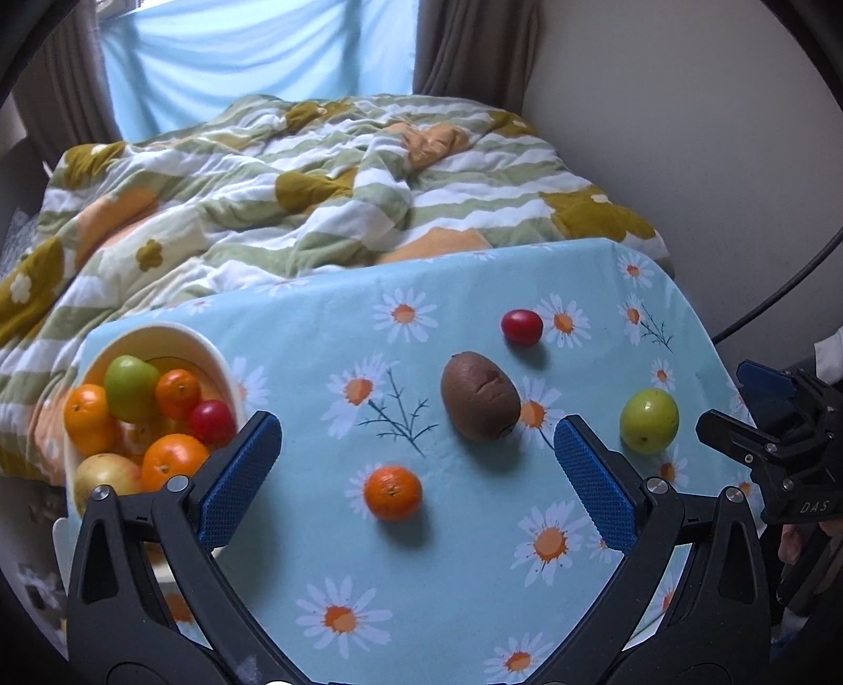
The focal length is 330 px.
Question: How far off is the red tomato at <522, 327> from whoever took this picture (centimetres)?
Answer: 25.0 centimetres

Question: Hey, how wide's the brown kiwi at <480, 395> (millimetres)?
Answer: 48 millimetres

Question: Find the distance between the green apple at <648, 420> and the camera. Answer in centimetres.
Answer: 19.0 centimetres

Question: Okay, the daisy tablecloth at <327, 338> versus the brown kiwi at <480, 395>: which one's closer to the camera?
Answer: the brown kiwi

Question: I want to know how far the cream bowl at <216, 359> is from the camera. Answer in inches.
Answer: 7.6 inches

